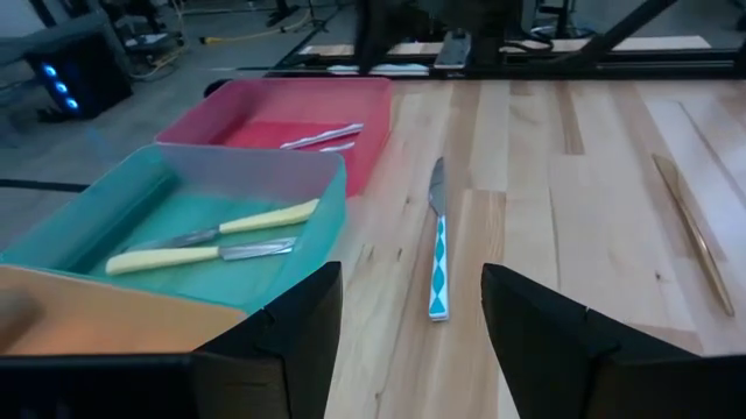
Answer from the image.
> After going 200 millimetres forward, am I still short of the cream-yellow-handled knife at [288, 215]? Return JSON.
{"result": true}
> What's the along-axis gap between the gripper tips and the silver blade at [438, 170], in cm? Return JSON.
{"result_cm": 33.6}
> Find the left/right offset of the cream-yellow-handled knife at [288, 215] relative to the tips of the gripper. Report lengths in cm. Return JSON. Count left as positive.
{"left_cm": 10.1}
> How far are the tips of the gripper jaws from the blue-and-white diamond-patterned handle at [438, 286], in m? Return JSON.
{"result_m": 0.203}
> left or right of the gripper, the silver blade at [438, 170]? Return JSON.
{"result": "right"}
